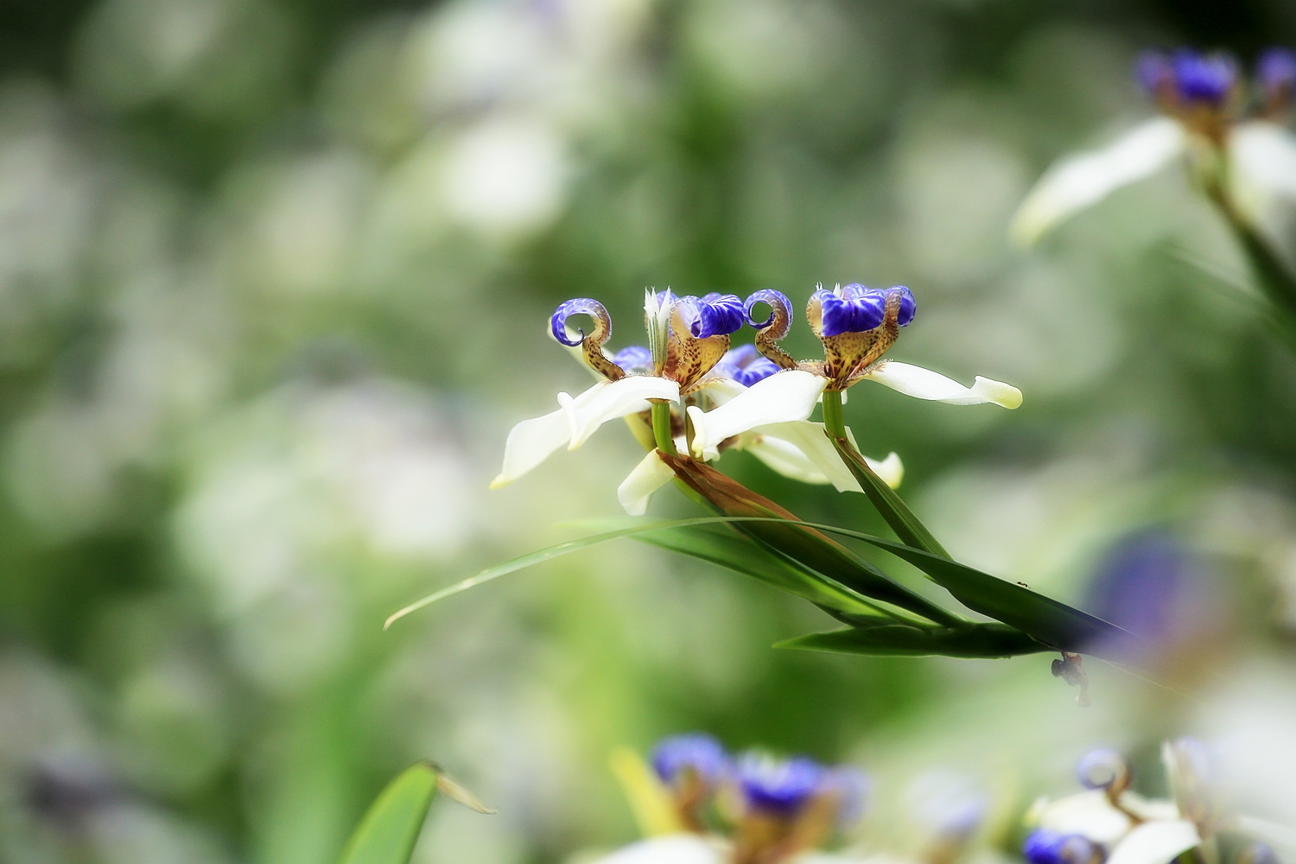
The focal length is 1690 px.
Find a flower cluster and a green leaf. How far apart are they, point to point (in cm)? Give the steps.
Flower cluster: at (733, 383), depth ≈ 35.1 cm
Green leaf: at (937, 568), depth ≈ 30.1 cm
Gap in the image plane ≈ 4.8 cm
Depth gap = 35.1 - 30.1 = 5.0 cm
Total distance = √(gap in the image plane² + depth gap²) = √(4.8² + 5.0²) = 6.9 cm
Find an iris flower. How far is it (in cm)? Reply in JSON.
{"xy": [670, 381], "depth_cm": 33.7}
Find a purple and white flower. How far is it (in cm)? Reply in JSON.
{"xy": [839, 370], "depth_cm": 33.9}
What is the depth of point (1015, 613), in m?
0.303
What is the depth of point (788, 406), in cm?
32.2
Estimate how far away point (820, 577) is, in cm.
32.2
